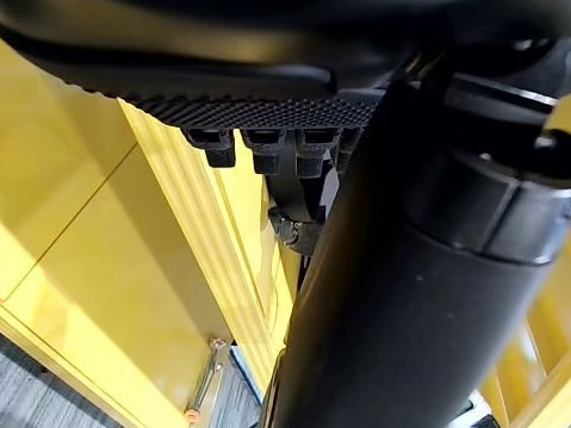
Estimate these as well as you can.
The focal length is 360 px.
Prompt: Where along the depth axis is pixel (492, 326), counting from the camera? Report lengths in cm. No need to be exact. Tell me briefly.
Response: The depth is 7 centimetres.

Prompt: Depth to pixel (355, 212), please. Report lengths in cm. No need to be exact. Tell me briefly.
Response: Depth: 7 centimetres.

Prompt: Could you work out the distance between pixel (360, 112) and pixel (452, 347)? Report lengths in cm. No need to be exact. Tell me briefly.
Response: They're about 5 centimetres apart.

Prompt: Report the depth value at pixel (520, 309). Report lengths in cm. No need to be exact. Tell me briefly.
Response: 7 centimetres or so.

Prompt: What's the depth of pixel (219, 94) in this frame? Report lengths in cm. No need to be exact. Tell me briefly.
Response: The camera is 7 centimetres from pixel (219, 94).

Prompt: What's the range from the camera to pixel (452, 347)? Report lengths in cm. No need to be exact. Tell me briefly.
Response: The depth is 7 centimetres.

